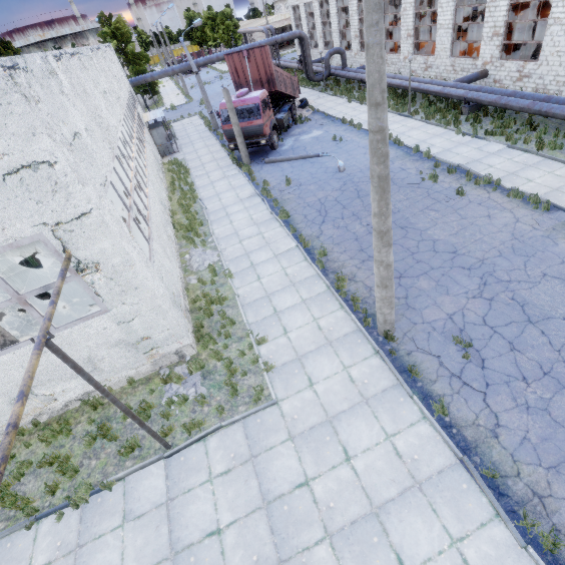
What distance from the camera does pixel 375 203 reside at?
6.38 metres

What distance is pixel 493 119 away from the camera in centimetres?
1733

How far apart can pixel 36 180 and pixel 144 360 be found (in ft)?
18.3

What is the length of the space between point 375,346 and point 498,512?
411 cm

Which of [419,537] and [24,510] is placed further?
[24,510]

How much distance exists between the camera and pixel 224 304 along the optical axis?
462 inches

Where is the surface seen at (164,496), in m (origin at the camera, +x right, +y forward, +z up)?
(-2.63, 7.50, -4.80)

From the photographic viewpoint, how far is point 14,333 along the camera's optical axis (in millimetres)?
8187

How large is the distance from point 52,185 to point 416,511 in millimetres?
9456

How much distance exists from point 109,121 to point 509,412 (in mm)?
15267

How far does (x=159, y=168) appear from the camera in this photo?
21956 millimetres

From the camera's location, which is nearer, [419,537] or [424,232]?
[419,537]

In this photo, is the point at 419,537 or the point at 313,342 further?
the point at 313,342

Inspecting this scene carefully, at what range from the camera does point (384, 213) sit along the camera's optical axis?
647 cm

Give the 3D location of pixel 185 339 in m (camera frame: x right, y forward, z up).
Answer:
(-2.90, 9.91, -1.69)

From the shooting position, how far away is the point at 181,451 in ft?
26.8

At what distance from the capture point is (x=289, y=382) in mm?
8828

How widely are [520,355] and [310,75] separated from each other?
32.9 m

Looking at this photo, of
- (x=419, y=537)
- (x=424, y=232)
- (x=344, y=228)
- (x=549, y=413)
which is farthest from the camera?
(x=344, y=228)

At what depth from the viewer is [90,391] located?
9.83m

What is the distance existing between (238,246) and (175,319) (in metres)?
5.63

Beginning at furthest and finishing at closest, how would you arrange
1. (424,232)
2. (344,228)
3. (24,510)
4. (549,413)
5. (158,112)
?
(158,112) > (344,228) > (424,232) > (24,510) > (549,413)

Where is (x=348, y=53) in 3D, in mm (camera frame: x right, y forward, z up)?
(7652, 35993, 26570)
